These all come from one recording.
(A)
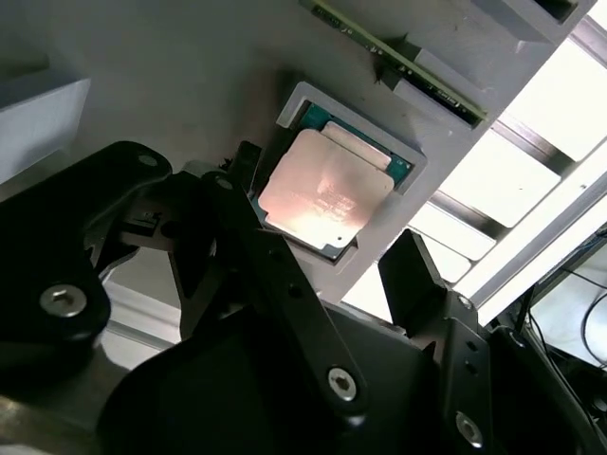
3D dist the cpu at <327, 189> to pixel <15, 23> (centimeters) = 12.4
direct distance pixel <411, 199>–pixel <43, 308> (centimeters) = 14.0
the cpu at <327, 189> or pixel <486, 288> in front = cpu at <327, 189>
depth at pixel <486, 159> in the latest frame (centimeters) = 16.2
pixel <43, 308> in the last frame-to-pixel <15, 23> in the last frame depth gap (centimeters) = 7.3
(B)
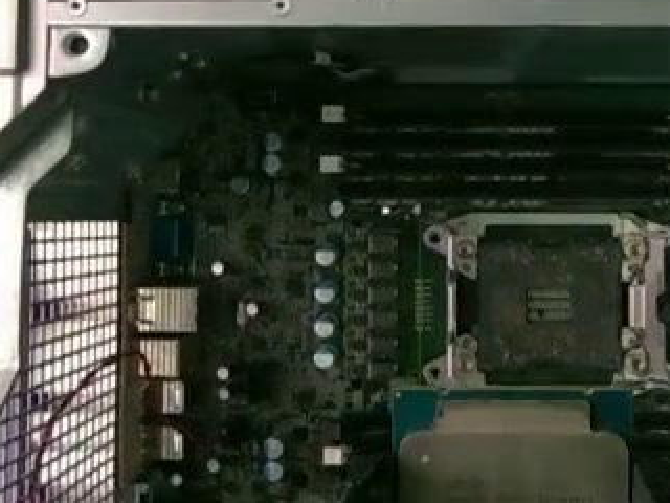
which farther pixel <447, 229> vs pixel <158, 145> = pixel <447, 229>
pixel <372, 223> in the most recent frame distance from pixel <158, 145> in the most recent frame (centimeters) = 9.5
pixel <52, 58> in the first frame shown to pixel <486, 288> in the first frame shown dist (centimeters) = 22.2
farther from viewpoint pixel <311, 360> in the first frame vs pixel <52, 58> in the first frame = pixel <52, 58> in the first frame
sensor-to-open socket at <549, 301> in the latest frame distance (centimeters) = 33.7
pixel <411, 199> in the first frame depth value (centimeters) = 16.3
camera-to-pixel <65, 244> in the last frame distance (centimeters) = 28.4
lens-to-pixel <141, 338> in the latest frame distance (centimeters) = 33.4
